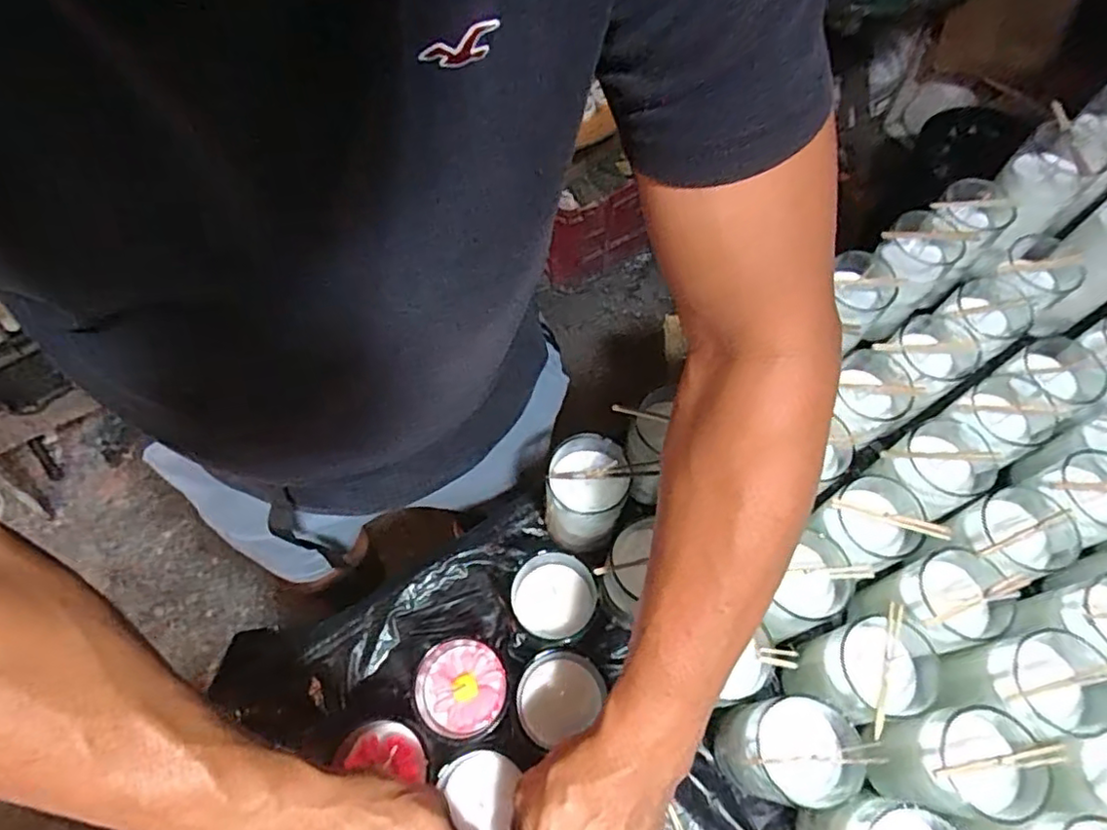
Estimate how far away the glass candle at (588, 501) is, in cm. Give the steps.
Endpoints: (589, 432), (588, 552)
Actual size ≈ 10.3 cm
Size in pixels = √((589 − 588)² + (552 − 432)²) = 120 px
Focal length ≈ 620 px
Distance from the camera = focal length × actual size ÷ size in pixels = 620 × 10.3 ÷ 120 = 53.2 cm
